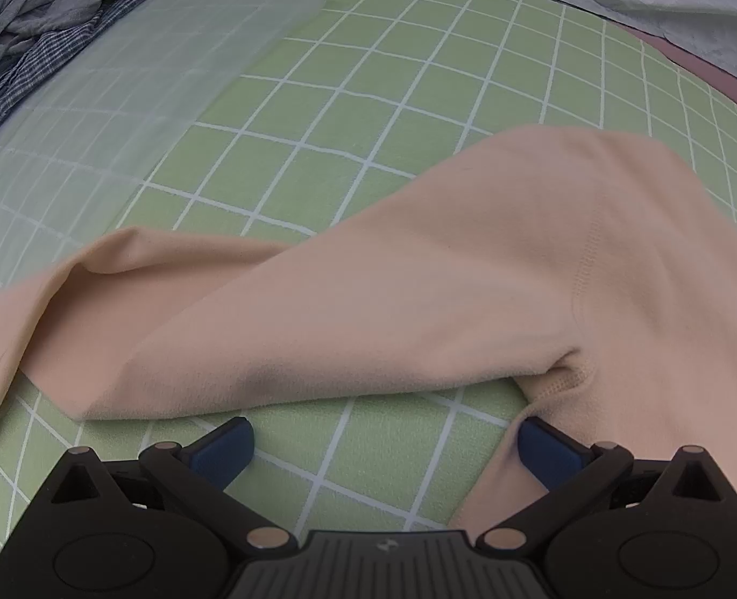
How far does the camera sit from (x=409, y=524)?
134 mm

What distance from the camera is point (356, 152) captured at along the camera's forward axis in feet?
0.632

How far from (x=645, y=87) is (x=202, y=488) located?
350 millimetres

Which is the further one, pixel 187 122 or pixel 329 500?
pixel 187 122

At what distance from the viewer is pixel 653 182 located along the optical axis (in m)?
0.182

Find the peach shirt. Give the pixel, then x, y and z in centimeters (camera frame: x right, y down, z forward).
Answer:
[495,279], at (5.1, -0.8, 15.6)

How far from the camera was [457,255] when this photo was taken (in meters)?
0.164

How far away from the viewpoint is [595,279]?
159mm

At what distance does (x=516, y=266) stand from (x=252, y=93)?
7.14 inches

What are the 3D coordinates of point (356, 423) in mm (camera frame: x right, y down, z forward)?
(-5, 47, 148)

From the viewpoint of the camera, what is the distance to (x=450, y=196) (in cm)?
16.7

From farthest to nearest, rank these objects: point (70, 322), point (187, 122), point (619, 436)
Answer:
point (187, 122)
point (70, 322)
point (619, 436)

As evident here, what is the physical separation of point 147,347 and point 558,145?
214mm

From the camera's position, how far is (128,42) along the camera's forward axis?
25.8cm

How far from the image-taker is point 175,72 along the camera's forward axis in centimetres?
22.9

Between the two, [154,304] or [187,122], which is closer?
[154,304]

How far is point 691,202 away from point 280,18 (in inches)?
12.24

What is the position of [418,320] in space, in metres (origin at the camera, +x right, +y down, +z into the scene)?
(0.018, 0.007, 0.143)
